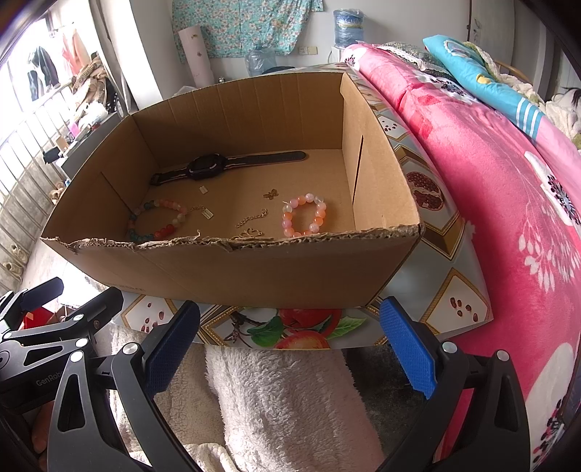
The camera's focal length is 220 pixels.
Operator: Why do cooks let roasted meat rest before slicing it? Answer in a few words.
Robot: To keep it juicy.
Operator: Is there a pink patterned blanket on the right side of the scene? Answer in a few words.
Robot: Yes, there is.
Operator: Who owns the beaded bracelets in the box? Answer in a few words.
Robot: Can't tell from the photo.
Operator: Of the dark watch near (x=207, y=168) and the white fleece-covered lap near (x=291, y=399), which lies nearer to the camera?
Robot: white fleece-covered lap
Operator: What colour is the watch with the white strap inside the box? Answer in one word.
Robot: Black
